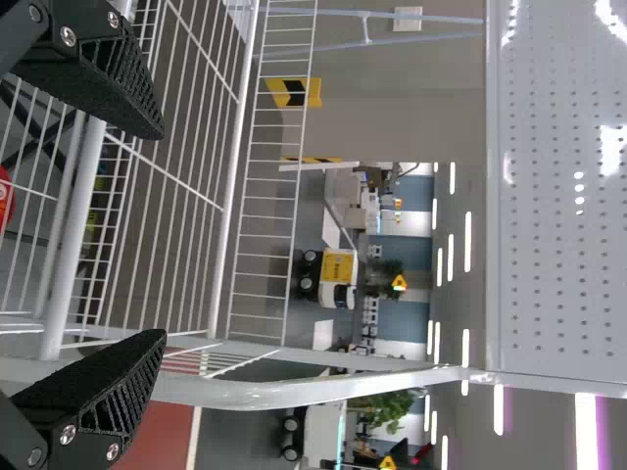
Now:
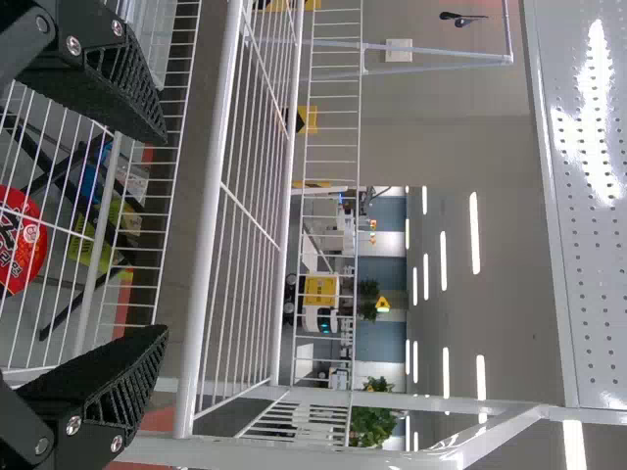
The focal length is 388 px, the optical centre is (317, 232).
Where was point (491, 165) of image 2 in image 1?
hidden
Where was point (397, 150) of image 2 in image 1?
[427, 124]
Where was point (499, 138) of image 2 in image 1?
hidden
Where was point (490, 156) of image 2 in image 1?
hidden
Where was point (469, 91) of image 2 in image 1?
hidden
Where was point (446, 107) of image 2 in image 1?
[481, 78]
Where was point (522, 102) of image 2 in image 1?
hidden
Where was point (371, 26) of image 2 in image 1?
out of view
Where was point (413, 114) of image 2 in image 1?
[446, 85]
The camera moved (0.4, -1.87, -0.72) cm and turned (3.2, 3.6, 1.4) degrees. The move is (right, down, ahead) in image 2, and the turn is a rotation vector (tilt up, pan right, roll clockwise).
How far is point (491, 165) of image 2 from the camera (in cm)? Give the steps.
In image 1: hidden, so can't triangulate
Estimated depth ≈ 204.6 cm
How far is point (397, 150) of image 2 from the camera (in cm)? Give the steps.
In image 1: (427, 124)
Lens distortion: small
Corrected for the turn = (427, 124) rotated by (-3.2, -3.6, -1.4) degrees = (397, 146)
Parallax in y = 146 − 150 = -4 px, too small to triangulate
Estimated depth ≈ 192.6 cm
